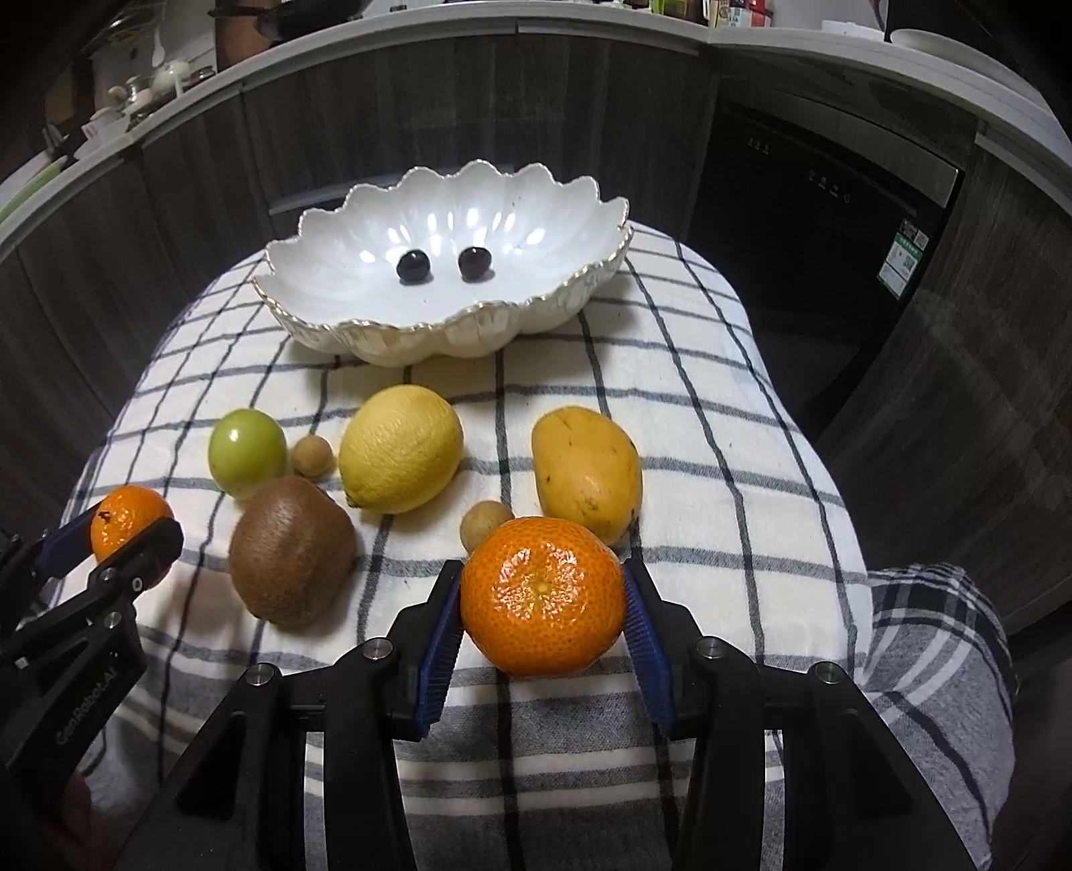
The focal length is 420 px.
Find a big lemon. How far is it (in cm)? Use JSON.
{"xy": [400, 451], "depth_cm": 16.5}
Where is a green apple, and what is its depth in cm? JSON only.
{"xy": [247, 445], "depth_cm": 17.2}
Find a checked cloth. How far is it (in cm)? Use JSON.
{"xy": [560, 772], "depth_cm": 13.0}
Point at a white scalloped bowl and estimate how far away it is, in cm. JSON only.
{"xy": [553, 240], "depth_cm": 33.0}
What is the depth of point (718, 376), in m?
0.264
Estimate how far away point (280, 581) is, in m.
0.132
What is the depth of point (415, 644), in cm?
7.6
